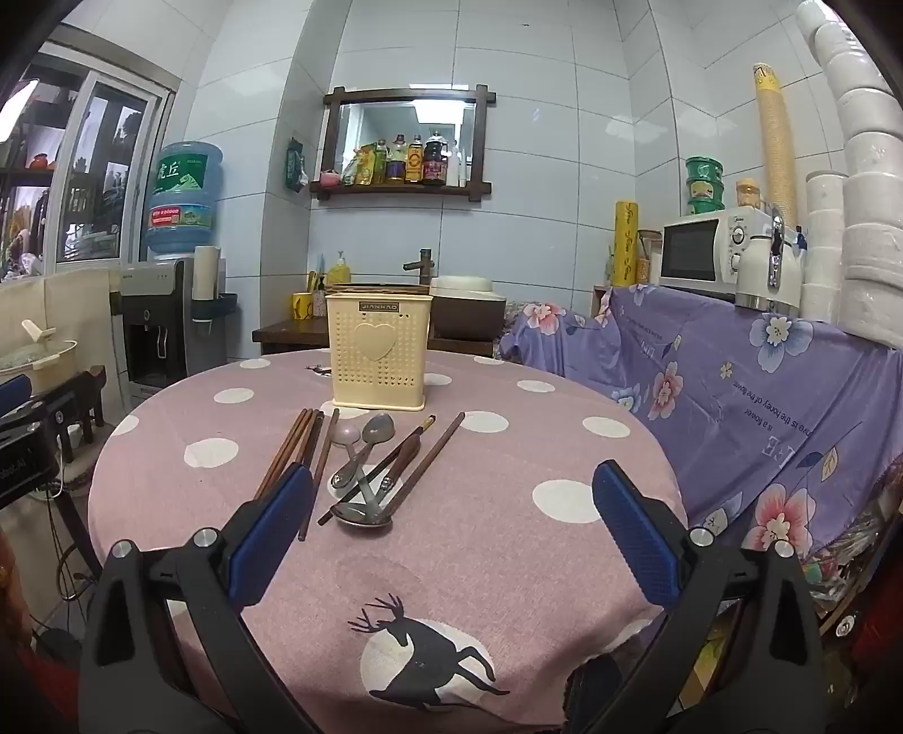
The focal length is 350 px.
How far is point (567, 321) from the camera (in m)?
1.011
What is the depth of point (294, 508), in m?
0.088
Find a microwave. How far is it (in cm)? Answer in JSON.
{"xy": [704, 245], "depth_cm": 78.9}
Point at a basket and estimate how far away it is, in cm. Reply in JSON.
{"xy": [377, 332], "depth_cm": 45.1}
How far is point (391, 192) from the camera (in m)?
1.327
